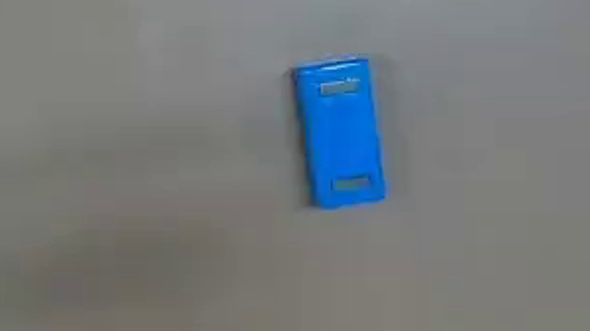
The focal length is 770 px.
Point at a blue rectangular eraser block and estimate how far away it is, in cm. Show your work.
Location: (335, 88)
Edges: (329, 61), (350, 205)
Span in pixels = √((350 − 329)² + (205 − 61)²) = 146 px
True span ≈ 10.9 cm
Distance = focal length × true span / span in pixels = 770 × 10.9 / 146 = 57.5 cm
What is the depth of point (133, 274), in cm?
61.0
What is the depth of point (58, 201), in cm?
60.4
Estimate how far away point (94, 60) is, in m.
0.592
